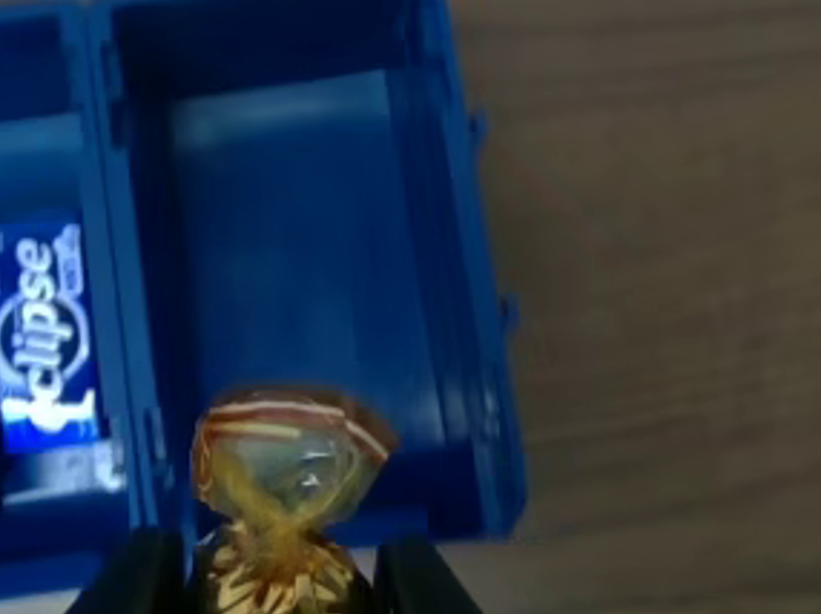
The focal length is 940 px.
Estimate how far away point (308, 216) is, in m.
0.334
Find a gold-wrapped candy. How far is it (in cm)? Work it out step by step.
Pixel: (291, 449)
Edge pixels: (196, 566), (360, 573)
Apparent span = sqrt((360 - 196)**2 + (573 - 566)**2) = 164 px
Physical span ~ 1.5 cm
Depth = focal length * physical span / apparent span = 940 * 1.5 / 164 = 8.6 cm
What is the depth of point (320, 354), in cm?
32.7
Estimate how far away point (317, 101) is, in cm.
34.0
